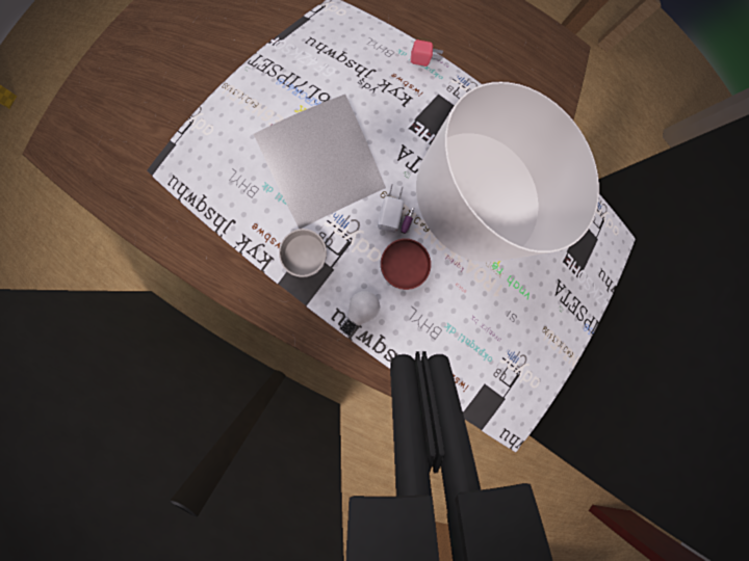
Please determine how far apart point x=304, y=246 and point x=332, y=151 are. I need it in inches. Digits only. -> 4.6
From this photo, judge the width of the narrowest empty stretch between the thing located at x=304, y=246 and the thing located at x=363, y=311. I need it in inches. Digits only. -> 1.9
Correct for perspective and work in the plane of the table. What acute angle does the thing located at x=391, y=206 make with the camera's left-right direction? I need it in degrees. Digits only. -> 77
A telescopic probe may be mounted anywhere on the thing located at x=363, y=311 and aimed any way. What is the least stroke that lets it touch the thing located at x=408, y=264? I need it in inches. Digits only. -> 0.9
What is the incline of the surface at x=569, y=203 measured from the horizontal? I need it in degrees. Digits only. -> 90
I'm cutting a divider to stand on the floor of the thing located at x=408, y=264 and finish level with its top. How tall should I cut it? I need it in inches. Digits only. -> 0.4
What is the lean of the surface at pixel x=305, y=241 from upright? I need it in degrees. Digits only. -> 89
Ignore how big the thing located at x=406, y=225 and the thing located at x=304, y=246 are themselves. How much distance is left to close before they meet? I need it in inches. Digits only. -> 3.6
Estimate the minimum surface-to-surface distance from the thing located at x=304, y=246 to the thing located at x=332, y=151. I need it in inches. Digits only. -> 0.4
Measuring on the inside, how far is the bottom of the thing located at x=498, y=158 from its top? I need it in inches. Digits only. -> 4.9
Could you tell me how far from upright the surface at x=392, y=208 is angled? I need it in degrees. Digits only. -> 90
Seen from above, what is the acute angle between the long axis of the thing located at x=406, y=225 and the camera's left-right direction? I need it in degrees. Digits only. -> 68
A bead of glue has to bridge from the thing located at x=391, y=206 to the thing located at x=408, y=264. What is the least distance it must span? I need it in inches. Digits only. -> 0.4
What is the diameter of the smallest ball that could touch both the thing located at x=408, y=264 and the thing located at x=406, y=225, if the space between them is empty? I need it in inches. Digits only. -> 0.3
